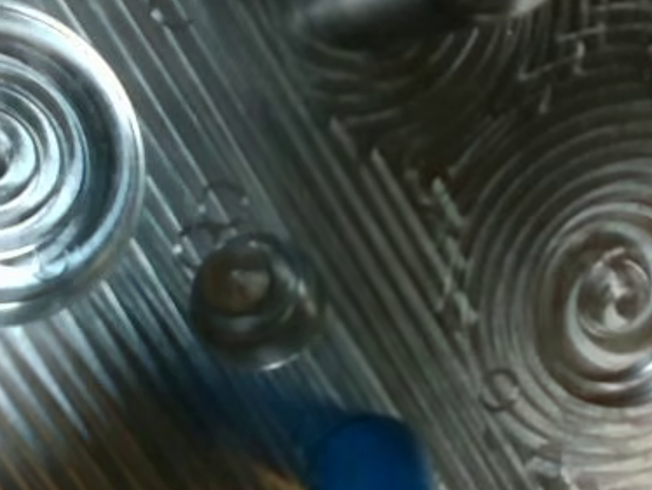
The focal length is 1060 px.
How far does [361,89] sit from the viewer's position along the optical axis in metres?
0.142

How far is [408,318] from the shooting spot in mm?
148

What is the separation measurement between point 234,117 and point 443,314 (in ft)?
0.132

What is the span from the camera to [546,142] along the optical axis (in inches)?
5.90

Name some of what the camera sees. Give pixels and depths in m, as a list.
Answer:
- fixture (103, 387): 0.140 m

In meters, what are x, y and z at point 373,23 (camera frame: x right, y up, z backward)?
(0.006, 0.025, -0.125)

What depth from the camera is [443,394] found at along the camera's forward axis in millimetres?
151

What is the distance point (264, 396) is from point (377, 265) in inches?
0.94

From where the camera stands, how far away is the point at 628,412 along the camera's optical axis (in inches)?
6.24

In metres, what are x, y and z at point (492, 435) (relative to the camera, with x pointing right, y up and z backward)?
(0.024, -0.028, -0.154)

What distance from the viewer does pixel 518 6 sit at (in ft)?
0.330

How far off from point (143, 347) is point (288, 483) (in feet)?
0.093

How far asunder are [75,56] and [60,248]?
0.080 ft

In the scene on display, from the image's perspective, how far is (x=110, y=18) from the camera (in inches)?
5.30

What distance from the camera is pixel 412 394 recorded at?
0.150 metres
